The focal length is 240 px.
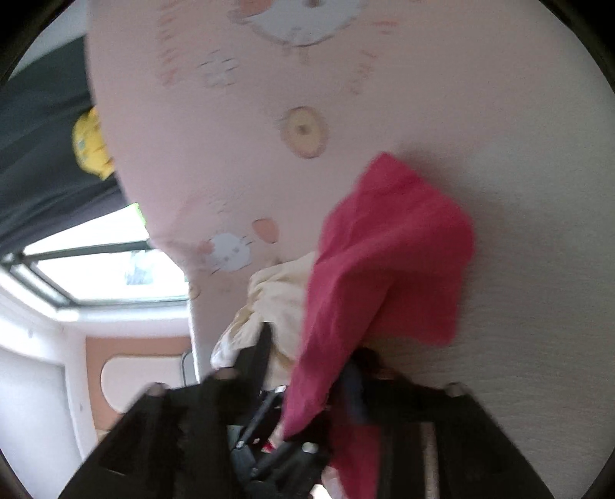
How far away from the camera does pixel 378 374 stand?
0.079 m

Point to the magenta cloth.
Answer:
(384, 261)

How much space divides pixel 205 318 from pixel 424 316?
1.879 ft

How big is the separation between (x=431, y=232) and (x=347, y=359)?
0.071 metres

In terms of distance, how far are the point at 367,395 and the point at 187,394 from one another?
6.3cm

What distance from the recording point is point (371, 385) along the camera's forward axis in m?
0.073

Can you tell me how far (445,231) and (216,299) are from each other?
58.7cm

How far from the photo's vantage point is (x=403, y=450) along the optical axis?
0.048m

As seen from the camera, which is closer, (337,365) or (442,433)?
(442,433)

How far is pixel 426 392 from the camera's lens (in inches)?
2.59

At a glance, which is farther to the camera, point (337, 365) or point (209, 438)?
point (337, 365)

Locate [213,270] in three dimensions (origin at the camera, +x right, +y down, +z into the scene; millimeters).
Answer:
(-250, 24, 610)

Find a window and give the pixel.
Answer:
[104, 265]

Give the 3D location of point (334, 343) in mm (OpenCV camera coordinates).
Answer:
(12, 34, 95)

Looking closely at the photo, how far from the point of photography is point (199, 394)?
64mm

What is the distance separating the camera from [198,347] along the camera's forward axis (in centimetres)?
54.4

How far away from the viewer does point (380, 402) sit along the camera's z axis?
66 millimetres

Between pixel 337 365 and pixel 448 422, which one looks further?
pixel 337 365

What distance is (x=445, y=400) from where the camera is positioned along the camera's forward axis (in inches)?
2.35
